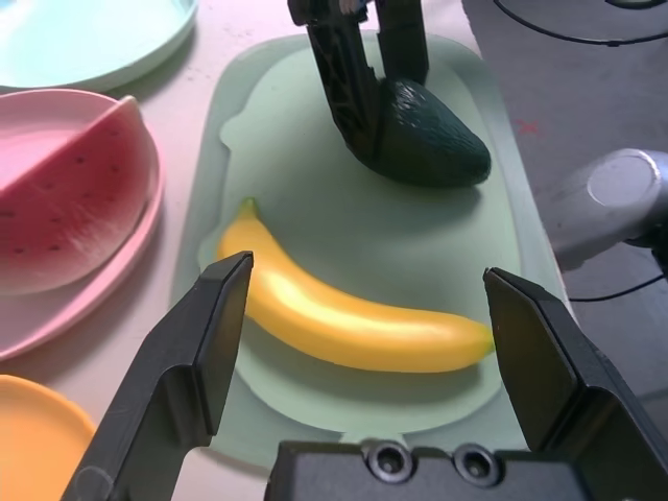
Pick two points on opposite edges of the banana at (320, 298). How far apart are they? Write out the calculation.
Real size ≈ 13.4 cm
Edges: (219, 243), (450, 370)
Apparent size = √((450 − 219)² + (370 − 243)²) = 264 px
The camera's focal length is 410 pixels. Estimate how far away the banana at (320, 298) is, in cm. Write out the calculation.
Depth = focal length × real size / apparent size = 410 × 13.4 / 264 = 20.8 cm
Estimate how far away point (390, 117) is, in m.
0.235
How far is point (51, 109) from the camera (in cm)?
29.2
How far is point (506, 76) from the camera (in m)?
1.230
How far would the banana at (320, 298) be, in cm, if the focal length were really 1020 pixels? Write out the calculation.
Depth = focal length × real size / apparent size = 1020 × 13.4 / 264 = 51.8 cm
